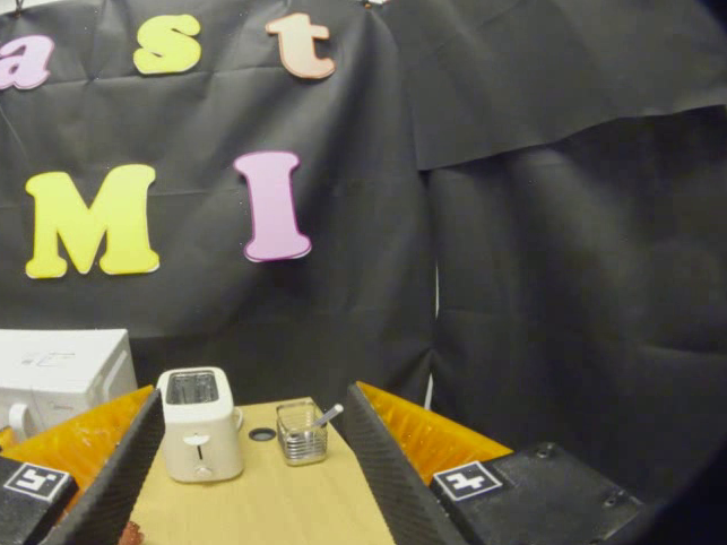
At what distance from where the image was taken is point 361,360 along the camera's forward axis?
0.98 m

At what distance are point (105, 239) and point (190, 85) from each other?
51.2cm

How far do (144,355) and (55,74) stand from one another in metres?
0.90

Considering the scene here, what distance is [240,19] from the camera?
0.79 m

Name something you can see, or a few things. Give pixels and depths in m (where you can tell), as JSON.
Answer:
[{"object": "toaster", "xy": [197, 422], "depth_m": 0.427}, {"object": "small wire holder", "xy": [301, 433]}]

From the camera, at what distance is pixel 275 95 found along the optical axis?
0.84 m

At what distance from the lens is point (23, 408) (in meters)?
0.26

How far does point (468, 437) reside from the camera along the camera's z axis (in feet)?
0.36

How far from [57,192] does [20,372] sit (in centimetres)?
56.6

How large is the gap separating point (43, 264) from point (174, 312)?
36.0 cm

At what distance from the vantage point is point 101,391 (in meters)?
0.36

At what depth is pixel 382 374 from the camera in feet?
3.32

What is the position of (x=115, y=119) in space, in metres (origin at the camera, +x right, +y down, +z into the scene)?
(-0.585, -0.441, 0.665)

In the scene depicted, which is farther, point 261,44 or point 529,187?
point 261,44

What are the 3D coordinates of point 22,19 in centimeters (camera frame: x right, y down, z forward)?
(-92.3, -89.6, 44.2)

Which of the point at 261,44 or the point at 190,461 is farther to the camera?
the point at 261,44

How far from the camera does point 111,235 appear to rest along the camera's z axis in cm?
68.1

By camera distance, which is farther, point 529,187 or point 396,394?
point 396,394
